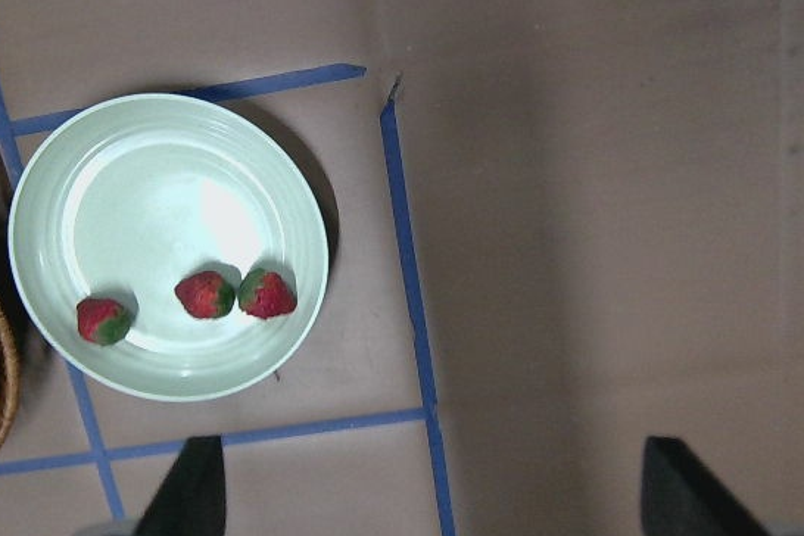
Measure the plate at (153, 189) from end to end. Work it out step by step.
Real span ≈ 19.5 cm
Endpoints: (9, 247), (327, 247)
Apparent span = 327 - 9 = 318 px
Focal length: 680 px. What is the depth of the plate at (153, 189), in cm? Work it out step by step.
Depth = focal length · real span / apparent span = 680 · 19.5 / 318 = 41.7 cm
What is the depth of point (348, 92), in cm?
41.6
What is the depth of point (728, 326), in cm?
44.9
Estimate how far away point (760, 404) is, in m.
0.462
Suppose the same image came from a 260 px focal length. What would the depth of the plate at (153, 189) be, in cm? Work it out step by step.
Depth = focal length · real span / apparent span = 260 · 19.5 / 318 = 15.9 cm
